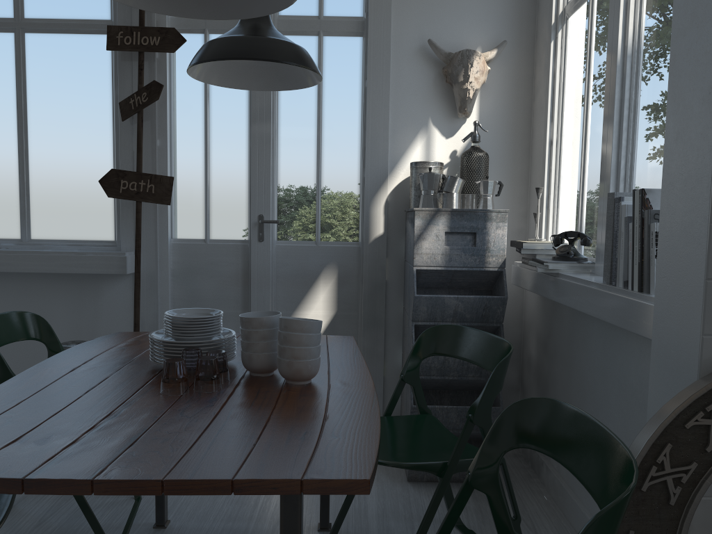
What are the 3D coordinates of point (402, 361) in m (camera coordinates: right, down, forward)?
(0.30, 0.53, 3.89)

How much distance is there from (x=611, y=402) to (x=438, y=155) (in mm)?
1921

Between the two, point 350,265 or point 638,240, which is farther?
point 350,265

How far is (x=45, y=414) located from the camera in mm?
1632

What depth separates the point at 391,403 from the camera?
2.79 metres

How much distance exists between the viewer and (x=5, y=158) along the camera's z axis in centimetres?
397

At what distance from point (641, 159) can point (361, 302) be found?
1.97 meters

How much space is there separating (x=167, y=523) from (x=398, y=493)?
1177 millimetres

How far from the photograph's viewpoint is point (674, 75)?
5.90ft

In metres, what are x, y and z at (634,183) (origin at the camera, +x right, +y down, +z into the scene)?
(1.17, -0.39, 2.58)

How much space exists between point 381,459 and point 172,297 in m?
2.29

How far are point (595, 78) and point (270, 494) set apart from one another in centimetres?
265

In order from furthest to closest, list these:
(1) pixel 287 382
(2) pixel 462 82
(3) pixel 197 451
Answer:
(2) pixel 462 82 > (1) pixel 287 382 > (3) pixel 197 451

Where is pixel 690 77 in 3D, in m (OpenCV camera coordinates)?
(0.93, -0.56, 1.71)

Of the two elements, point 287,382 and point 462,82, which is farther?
point 462,82

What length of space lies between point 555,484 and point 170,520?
1.96 m

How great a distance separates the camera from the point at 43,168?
13.1 ft

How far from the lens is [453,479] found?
3421 millimetres

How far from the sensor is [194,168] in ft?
13.0

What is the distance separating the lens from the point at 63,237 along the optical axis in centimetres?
402

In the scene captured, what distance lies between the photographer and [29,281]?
157 inches

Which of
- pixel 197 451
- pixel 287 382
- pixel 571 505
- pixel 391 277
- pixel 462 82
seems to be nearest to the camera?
pixel 197 451

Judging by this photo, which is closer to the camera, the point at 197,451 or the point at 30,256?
the point at 197,451
